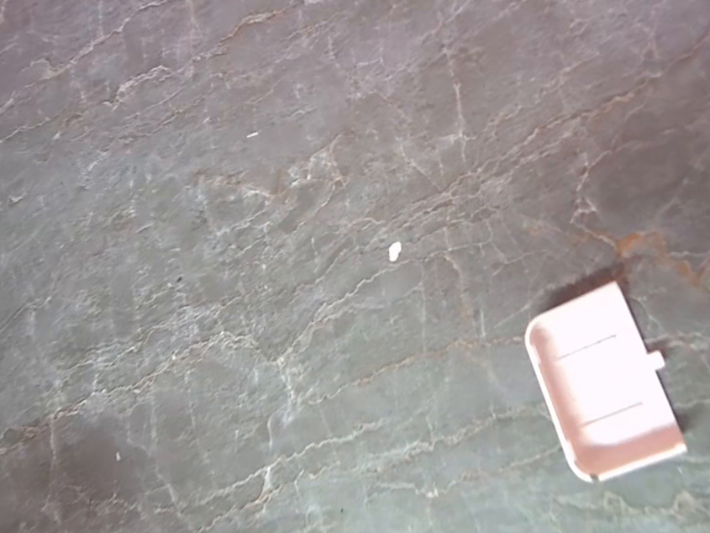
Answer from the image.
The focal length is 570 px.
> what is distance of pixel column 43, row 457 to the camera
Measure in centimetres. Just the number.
33
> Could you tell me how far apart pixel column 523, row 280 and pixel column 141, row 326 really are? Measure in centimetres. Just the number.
20
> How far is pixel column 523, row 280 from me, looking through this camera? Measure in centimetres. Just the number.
21
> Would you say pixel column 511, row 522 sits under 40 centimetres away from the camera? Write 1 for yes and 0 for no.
1
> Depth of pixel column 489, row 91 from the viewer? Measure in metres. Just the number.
0.23
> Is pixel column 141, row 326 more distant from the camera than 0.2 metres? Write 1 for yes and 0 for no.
1
